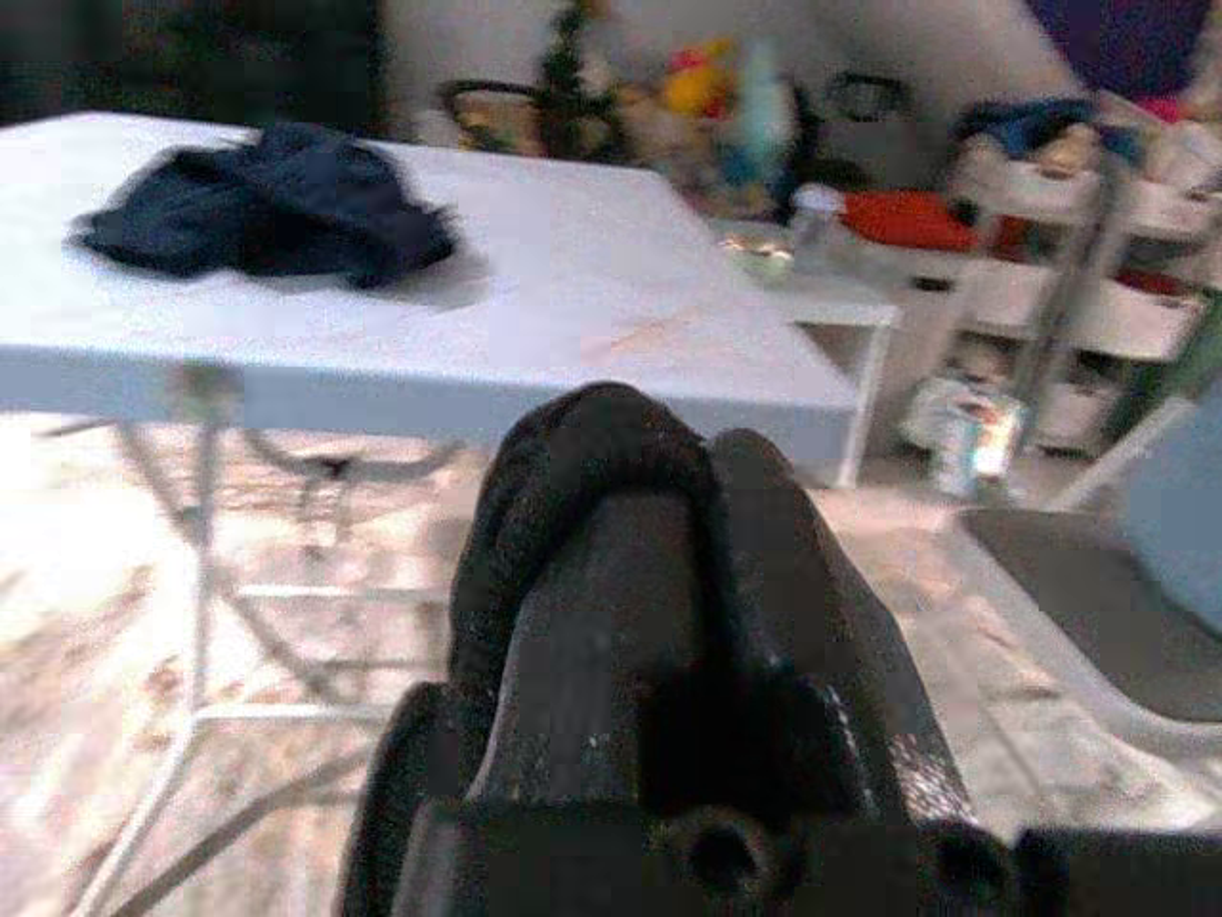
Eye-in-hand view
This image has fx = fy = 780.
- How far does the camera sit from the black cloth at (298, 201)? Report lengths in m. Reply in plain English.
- Roughly 0.477 metres.
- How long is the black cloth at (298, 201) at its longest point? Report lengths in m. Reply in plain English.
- Somewhere around 0.201 metres.
